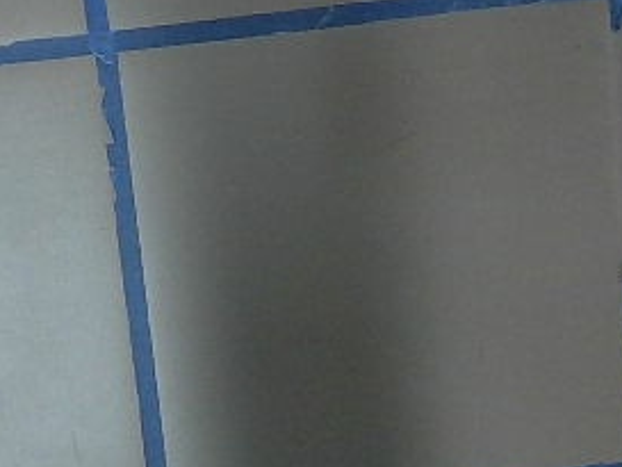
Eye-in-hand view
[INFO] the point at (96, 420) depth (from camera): 50.7cm.
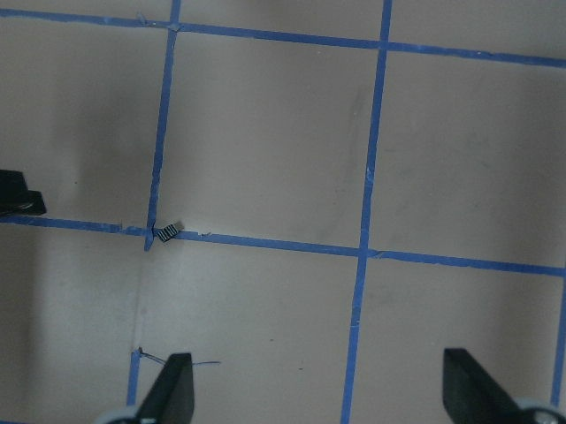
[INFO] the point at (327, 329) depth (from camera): 47.3cm.
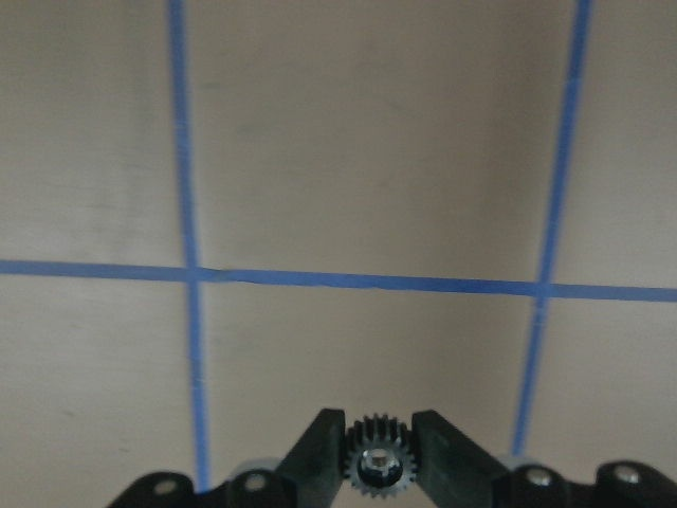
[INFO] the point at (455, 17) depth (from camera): 28.8cm.
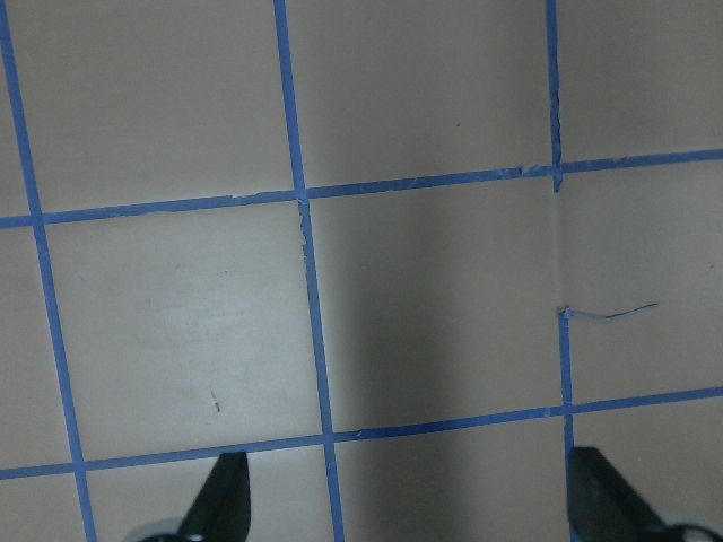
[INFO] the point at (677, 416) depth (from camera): 53.5cm.
